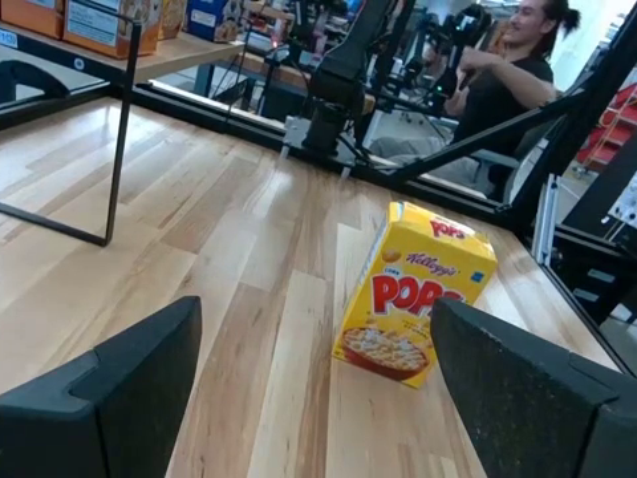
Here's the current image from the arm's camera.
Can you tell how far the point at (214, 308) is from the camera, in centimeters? 33.6 centimeters
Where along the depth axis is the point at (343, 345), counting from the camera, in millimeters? 334 millimeters
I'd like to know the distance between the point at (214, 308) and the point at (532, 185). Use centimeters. 61.5 centimeters
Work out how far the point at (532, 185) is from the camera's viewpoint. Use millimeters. 743 millimeters
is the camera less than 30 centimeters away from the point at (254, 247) nope
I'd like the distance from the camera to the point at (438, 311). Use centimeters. 10.6 centimeters
